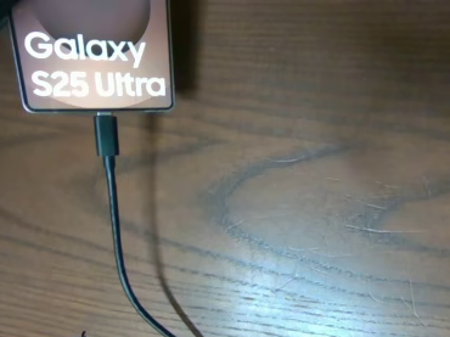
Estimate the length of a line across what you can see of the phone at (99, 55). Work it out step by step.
Physical size: about 7.6 cm
Edges: (15, 55), (170, 55)
Size in the image = 170 - 15 = 155 px
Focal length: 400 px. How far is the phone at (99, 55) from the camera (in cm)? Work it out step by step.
Distance = focal length * physical size / size in the image = 400 * 7.6 / 155 = 19.6 cm
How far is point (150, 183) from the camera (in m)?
0.267
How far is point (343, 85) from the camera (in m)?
0.233
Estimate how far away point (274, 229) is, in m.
0.252
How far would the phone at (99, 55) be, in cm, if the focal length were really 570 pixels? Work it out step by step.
Distance = focal length * physical size / size in the image = 570 * 7.6 / 155 = 27.9 cm
